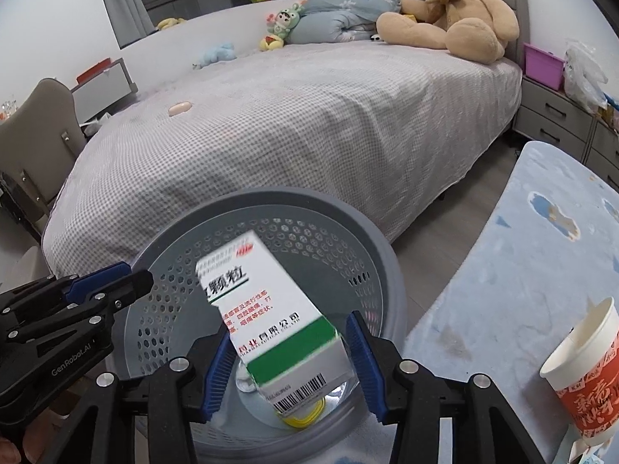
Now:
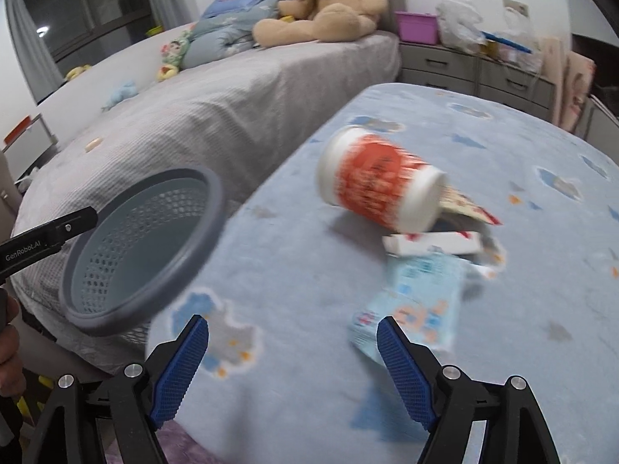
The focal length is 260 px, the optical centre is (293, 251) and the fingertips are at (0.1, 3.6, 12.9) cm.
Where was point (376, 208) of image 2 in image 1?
[586, 421]
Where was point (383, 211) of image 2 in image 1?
[589, 427]
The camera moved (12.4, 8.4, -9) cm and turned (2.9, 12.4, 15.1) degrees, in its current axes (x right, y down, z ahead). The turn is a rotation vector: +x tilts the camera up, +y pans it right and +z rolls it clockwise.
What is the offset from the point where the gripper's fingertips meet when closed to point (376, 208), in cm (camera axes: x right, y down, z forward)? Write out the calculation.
Match in image 1: (586, 421)
Lens distortion: too large to triangulate
Depth by eye ≈ 16.7 cm
Right of the camera ≈ 5.6 cm
Down from the camera ≈ -2.9 cm
From the fingertips = (right, down, depth) - fingertips = (5.6, -2.9, 16.7) - (0.1, 3.6, 12.9) = (5.5, -6.5, 3.8) cm
Between the fingers? no
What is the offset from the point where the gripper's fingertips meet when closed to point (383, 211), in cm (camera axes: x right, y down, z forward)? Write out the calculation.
Match in image 1: (589, 427)
Lens distortion: too large to triangulate
Depth by eye ≈ 16.4 cm
Right of the camera ≈ 6.0 cm
Down from the camera ≈ -2.6 cm
From the fingertips = (right, down, depth) - fingertips = (6.0, -2.6, 16.4) - (0.1, 3.6, 12.9) = (5.9, -6.2, 3.5) cm
Between the fingers? no
